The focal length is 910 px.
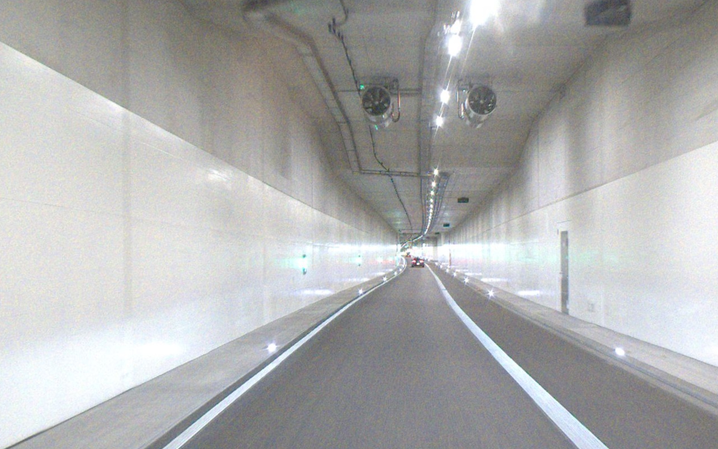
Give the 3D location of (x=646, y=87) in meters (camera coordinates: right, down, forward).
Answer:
(5.16, -2.35, 16.15)

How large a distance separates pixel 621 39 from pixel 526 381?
9.27 m

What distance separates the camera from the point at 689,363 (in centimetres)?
1233

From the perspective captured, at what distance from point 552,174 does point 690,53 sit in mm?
13436

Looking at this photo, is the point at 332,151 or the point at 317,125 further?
the point at 332,151

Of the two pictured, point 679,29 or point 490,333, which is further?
point 490,333

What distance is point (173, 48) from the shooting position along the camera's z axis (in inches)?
502

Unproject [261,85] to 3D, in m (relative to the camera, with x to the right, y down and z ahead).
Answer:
(-2.16, -2.92, 20.51)

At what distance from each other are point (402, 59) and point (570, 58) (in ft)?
13.4

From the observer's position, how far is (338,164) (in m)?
36.4

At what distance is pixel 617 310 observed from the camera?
1875 cm

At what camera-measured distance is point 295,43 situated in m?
17.2

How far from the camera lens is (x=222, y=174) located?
15.7 m

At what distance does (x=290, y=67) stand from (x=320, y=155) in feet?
38.2

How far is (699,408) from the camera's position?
8.97m

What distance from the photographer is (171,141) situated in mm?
12329

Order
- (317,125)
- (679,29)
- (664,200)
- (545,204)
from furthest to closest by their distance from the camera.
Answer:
1. (317,125)
2. (545,204)
3. (664,200)
4. (679,29)

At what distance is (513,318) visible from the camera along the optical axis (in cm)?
2255

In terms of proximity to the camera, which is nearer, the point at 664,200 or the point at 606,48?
the point at 664,200

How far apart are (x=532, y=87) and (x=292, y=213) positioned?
752 cm

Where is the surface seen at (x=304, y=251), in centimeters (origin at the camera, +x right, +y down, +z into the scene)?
(-163, 78, 2734)

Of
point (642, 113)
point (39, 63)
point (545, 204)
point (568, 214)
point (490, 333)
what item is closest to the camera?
point (39, 63)

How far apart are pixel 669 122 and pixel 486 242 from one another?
39702 millimetres
